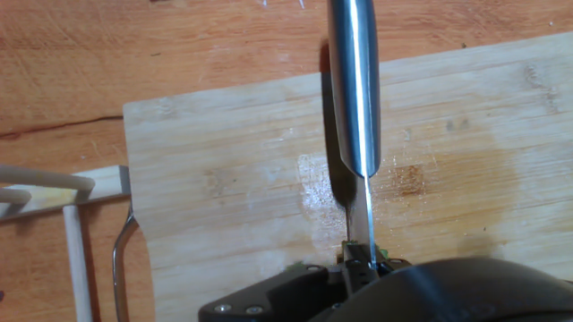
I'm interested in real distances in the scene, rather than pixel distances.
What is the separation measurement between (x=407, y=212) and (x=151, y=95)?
0.19m

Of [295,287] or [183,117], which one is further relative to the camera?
[183,117]

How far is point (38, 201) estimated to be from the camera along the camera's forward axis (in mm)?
265

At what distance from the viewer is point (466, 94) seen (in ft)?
0.85

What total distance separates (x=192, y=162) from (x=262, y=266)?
81 millimetres

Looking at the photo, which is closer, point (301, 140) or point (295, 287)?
point (295, 287)

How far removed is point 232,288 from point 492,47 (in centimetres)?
22.7

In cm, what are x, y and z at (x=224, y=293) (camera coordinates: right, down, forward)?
(-4.2, 8.2, 25.2)

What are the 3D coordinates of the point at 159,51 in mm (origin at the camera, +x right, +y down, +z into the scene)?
(-97, -81, 297)

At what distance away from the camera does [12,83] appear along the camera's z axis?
296mm

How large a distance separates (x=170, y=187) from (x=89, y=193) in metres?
0.05

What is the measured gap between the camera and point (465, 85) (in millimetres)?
261

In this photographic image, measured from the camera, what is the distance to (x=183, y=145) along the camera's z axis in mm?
267

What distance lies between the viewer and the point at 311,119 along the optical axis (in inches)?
10.47

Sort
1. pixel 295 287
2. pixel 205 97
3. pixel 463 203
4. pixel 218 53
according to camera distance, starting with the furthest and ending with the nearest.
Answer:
1. pixel 218 53
2. pixel 205 97
3. pixel 463 203
4. pixel 295 287

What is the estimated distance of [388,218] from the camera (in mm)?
252

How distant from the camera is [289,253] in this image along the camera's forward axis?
0.835ft

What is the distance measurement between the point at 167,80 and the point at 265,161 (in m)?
0.10

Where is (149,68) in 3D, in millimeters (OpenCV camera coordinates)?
(-104, -68, 295)

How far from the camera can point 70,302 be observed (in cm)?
27.2

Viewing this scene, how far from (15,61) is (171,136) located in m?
0.14

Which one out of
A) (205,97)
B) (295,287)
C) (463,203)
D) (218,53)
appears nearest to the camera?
(295,287)

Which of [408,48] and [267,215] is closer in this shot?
[267,215]
